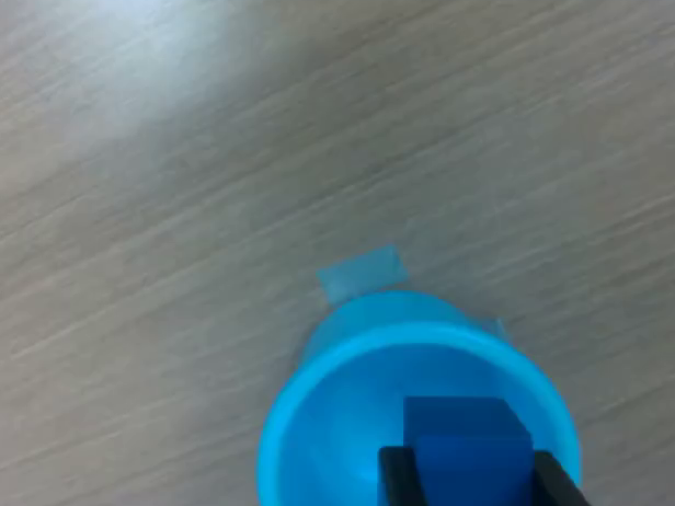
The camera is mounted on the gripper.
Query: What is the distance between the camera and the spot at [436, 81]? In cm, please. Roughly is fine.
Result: roughly 26 centimetres
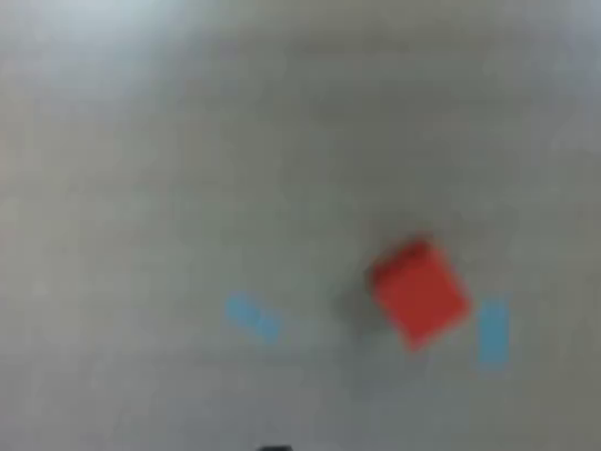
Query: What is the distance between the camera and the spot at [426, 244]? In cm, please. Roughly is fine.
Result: roughly 25 centimetres
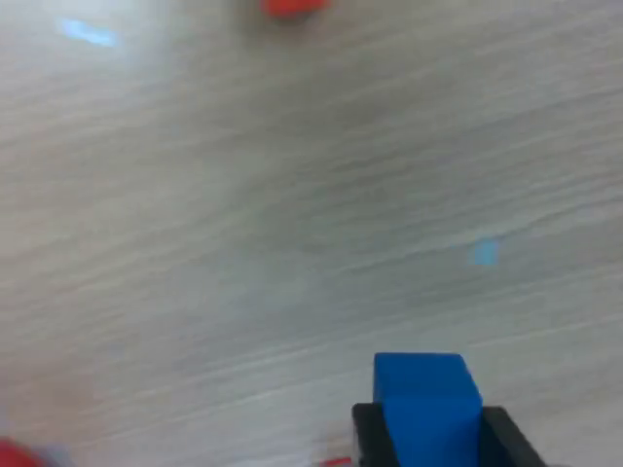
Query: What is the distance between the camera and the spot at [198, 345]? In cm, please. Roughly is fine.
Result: roughly 32 centimetres
